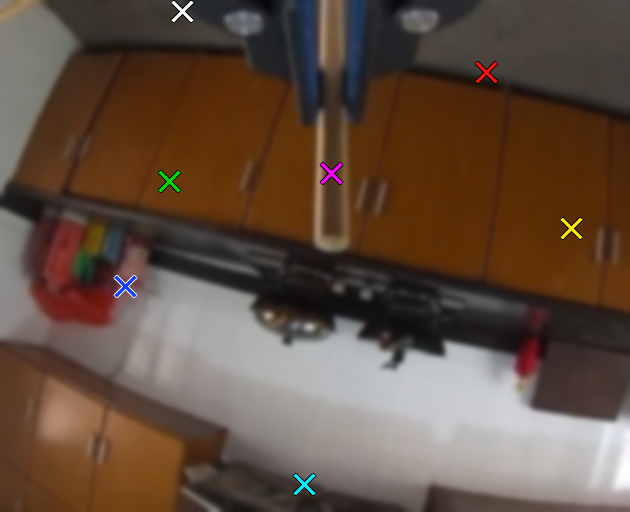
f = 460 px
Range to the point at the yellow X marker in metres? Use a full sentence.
From the viewpoint of this photo, the point at the yellow X marker is 1.23 metres away.
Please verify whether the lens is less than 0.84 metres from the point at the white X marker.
No.
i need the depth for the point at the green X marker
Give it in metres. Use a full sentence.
In camera coordinates, the point at the green X marker has a depth of 1.51 metres.
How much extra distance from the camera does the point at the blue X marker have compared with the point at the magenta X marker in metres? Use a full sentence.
The difference in camera distance, the point at the blue X marker minus the point at the magenta X marker, is 1.90 metres.
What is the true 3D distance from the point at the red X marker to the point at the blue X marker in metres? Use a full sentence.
The segment joining the point at the red X marker and the point at the blue X marker has a length of 1.77 metres.
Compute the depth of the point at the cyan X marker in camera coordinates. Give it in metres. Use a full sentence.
In camera coordinates, the point at the cyan X marker has a depth of 1.71 metres.
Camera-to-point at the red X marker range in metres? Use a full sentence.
The distance from the camera to the point at the red X marker is 1.39 metres.
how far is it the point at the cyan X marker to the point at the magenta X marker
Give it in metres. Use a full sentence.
The distance of the point at the cyan X marker from the point at the magenta X marker is about 1.87 metres.
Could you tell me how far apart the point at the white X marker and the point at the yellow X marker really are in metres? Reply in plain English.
Straight-line distance, the point at the white X marker to the point at the yellow X marker: 1.54 metres.
